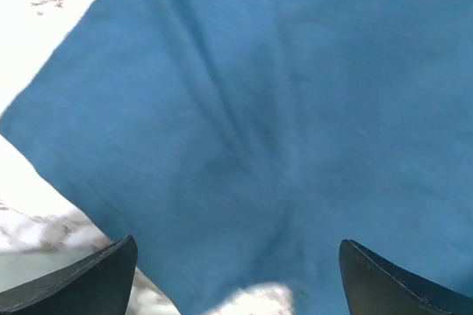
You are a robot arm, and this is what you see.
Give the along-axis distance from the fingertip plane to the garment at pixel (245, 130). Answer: Along the gripper's pointing direction, the garment at pixel (245, 130) lies ahead of the fingertips by 7.4 centimeters.
